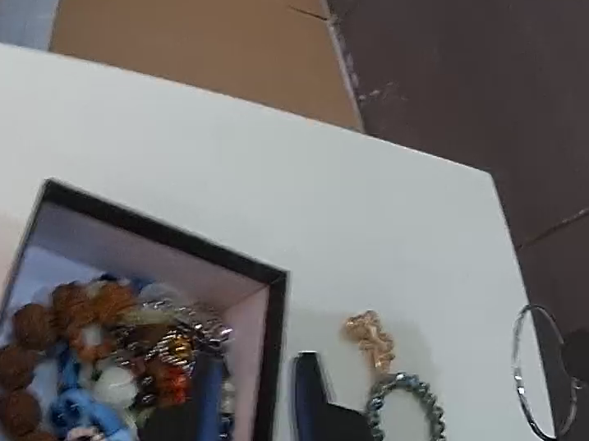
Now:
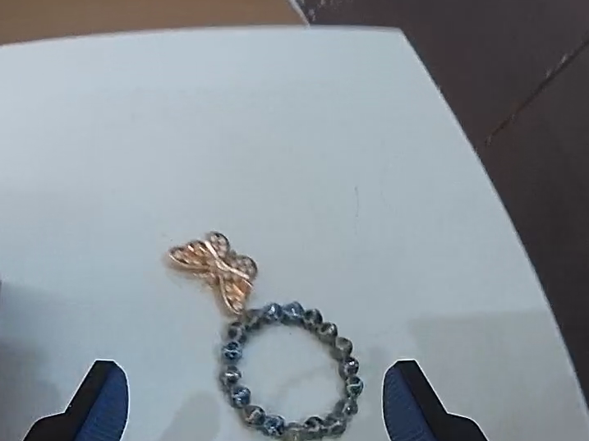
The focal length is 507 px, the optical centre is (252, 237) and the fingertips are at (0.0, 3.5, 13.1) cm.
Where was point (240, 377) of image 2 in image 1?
[376, 423]
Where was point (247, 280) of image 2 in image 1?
[388, 351]
